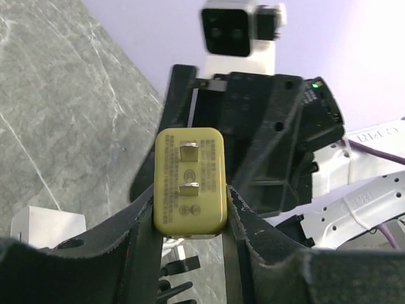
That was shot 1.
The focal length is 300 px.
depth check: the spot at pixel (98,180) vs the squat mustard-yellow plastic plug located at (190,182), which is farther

The spot at pixel (98,180).

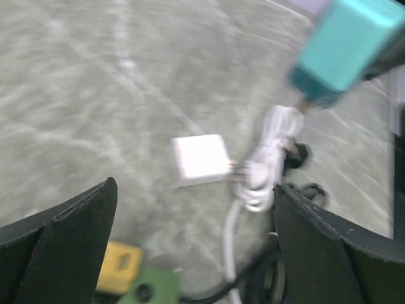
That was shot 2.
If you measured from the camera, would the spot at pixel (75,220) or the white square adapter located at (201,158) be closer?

The spot at pixel (75,220).

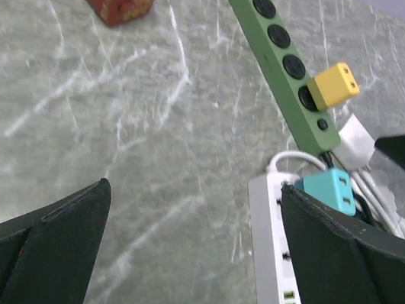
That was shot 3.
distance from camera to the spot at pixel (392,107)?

20.4in.

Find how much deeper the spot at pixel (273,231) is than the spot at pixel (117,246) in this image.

1.4in.

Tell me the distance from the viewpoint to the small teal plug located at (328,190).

10.0in.

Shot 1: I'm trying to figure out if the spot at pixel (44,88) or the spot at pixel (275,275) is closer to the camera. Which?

The spot at pixel (275,275).

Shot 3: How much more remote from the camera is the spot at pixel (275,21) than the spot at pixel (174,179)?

4.5in.

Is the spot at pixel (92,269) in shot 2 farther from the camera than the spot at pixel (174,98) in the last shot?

No.

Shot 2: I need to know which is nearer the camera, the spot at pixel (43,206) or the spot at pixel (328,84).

The spot at pixel (328,84).

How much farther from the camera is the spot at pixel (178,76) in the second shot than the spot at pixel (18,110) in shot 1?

3.8in.

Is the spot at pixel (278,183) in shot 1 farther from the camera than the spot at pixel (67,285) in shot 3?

Yes.

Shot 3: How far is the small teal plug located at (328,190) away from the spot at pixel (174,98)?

6.7in.

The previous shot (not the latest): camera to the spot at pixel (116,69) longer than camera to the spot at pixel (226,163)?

Yes.

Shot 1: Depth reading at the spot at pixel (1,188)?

11.0in.

